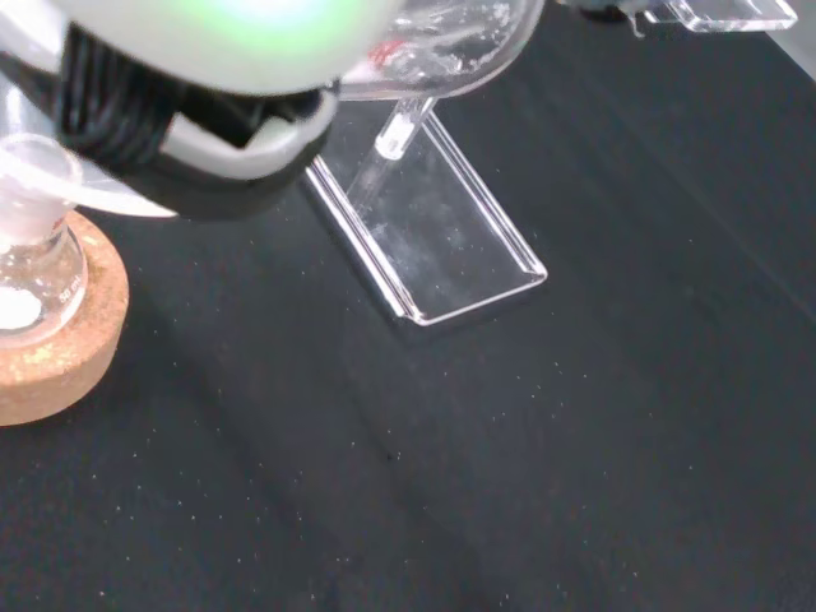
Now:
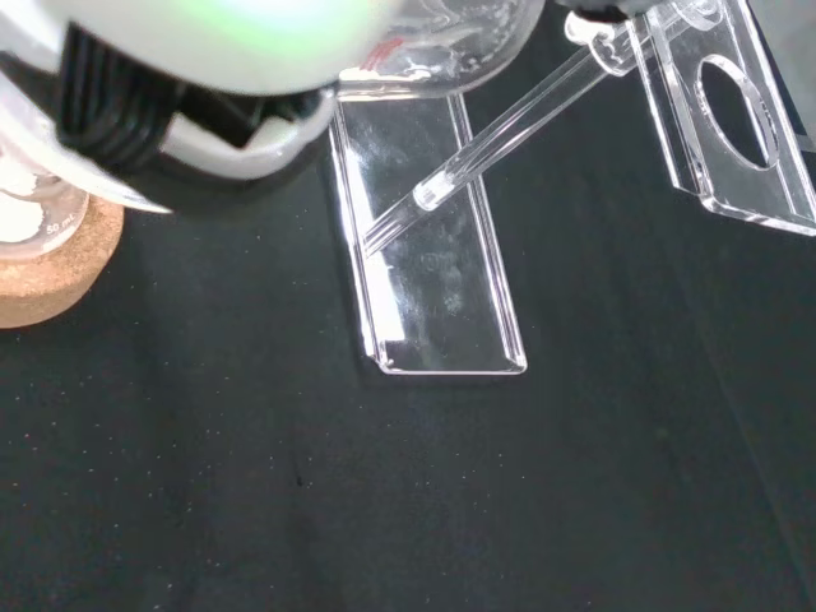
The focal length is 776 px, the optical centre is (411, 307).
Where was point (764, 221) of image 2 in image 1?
[743, 26]
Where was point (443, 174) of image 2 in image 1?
[397, 118]
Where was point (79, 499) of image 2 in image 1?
[194, 549]
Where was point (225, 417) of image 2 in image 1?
[295, 422]
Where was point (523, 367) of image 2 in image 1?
[544, 274]
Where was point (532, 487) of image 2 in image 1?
[597, 381]
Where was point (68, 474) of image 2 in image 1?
[174, 530]
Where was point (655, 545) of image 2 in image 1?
[726, 391]
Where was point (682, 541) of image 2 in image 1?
[747, 379]
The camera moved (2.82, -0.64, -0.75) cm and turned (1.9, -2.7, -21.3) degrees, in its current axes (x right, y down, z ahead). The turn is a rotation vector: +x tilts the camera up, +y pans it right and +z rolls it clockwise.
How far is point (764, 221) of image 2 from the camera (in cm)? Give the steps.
Same point in image 1: (743, 26)
Lens distortion: small
Without the rotation = (743, 26) rotated by (-1.9, 2.7, 21.3) degrees = (860, 196)
Shift in x = 860 - 764 = 96 px
Pixels from centre = 860 - 411 = 449 px
Depth = (focal length * move right - pixels from centre * move ahead) / shift = (776 * 2.82 - 449 * (-0.75)) / 96 = (2188.32 - (-336.75)) / 96 = 2525.07 / 96 = 26.3 cm
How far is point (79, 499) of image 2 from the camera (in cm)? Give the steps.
Same point in image 1: (194, 549)
Lens distortion: small
Without the rotation = (194, 549) rotated by (-1.9, 2.7, 21.3) degrees = (153, 485)
Shift in x = 153 - 79 = 74 px
Pixels from centre = 153 - 411 = -258 px
Depth = (focal length * move right - pixels from centre * move ahead) / shift = (776 * 2.82 - (-258) * (-0.75)) / 74 = (2188.32 - 193.5) / 74 = 1994.82 / 74 = 27.0 cm
